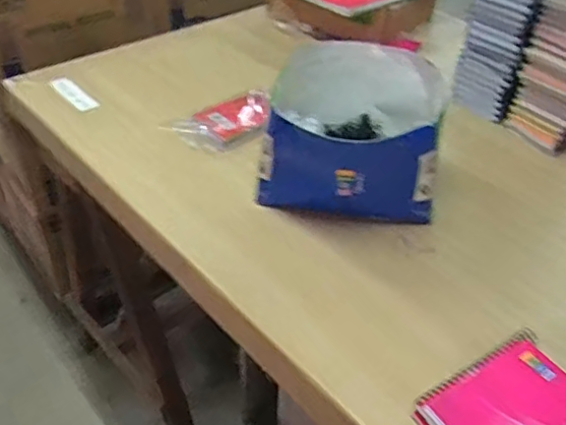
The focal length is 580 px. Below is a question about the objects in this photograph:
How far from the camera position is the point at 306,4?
112.8 cm

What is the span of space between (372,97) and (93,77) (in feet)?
1.67

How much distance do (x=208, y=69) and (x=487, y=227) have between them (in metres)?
0.57

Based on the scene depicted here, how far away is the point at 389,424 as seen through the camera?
0.50 metres

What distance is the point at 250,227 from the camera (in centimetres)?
69.2

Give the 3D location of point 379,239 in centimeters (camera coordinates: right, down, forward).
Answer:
(11.2, 3.1, 67.7)

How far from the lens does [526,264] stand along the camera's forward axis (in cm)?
68.9

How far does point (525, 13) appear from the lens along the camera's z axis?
80.8cm

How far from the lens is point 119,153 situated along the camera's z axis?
32.05 inches

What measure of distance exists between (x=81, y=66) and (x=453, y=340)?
829mm

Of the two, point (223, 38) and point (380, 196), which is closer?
point (380, 196)

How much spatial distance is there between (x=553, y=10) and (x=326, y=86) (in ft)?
1.04

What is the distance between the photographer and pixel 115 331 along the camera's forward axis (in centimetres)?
137.5

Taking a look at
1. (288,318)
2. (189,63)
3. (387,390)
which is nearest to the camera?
(387,390)

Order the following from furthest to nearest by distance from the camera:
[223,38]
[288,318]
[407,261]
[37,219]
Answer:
[37,219], [223,38], [407,261], [288,318]

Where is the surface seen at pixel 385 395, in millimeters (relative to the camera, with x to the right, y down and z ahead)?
(92, 164, 523)

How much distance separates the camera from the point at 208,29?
124.4cm

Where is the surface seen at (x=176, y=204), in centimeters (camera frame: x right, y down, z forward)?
(-13.2, -0.9, 71.8)

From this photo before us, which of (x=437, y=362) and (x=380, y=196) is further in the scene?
(x=380, y=196)

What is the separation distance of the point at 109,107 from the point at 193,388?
772 mm

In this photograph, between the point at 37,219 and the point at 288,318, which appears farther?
the point at 37,219

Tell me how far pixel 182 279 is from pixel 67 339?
4.032 ft

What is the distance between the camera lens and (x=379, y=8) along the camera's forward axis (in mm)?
1024
